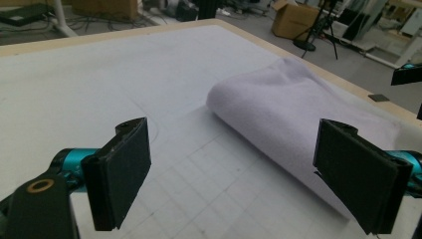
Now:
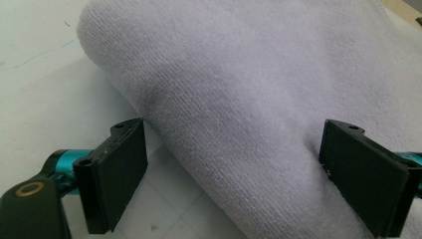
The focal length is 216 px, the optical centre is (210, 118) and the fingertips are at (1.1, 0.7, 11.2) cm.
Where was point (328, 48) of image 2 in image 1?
[307, 100]
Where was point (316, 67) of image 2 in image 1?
[303, 105]
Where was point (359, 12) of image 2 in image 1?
[319, 90]
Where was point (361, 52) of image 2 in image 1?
[322, 102]
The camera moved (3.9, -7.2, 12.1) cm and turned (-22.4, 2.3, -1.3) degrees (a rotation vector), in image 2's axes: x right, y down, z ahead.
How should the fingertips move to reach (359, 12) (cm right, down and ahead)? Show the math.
In image 1: (319, 90)
Lens distortion: small
With the camera's turn undone = (319, 90) rotated by (22.4, -2.3, 1.3) degrees = (324, -1)
Disparity in x = 324 - 359 = -35 px
Pixels from centre = 324 - 210 = 114 px
Depth = (focal length · move right - pixels from centre · move ahead) / disparity = (216 · 3.9 - 114 · 12.1) / (-35) = (842.4 - 1379.4) / (-35) = -537 / (-35) = 15.3 cm
Right of the camera ≈ 10.7 cm
Down from the camera ≈ -7.7 cm
Offset = (right, down, depth) - fingertips = (10.7, -7.7, 15.3) - (1.1, 0.7, 11.2) = (9.6, -8.4, 4.1) cm
If I closed now, would that point be between the fingertips? no
